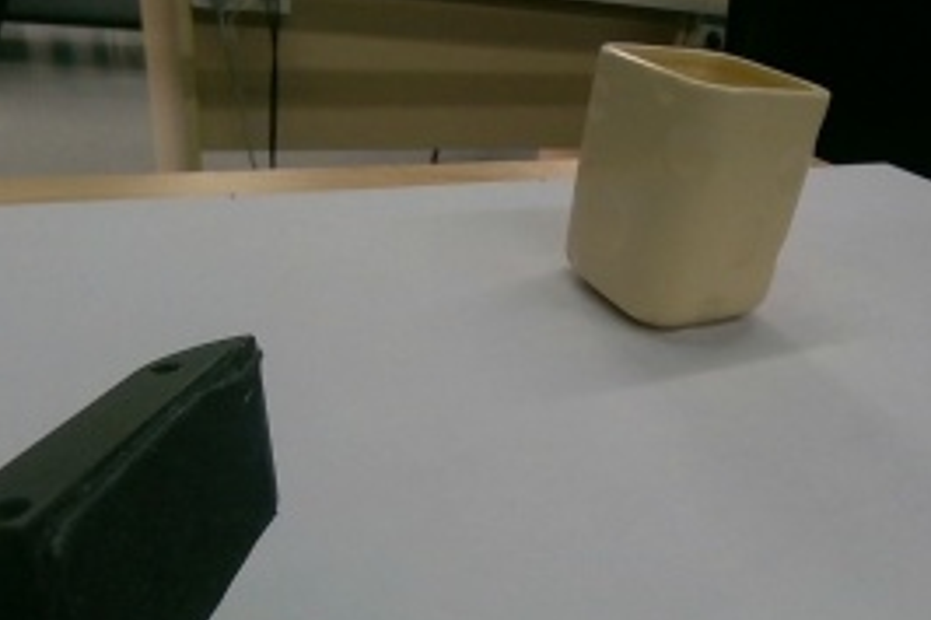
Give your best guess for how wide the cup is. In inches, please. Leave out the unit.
3.9
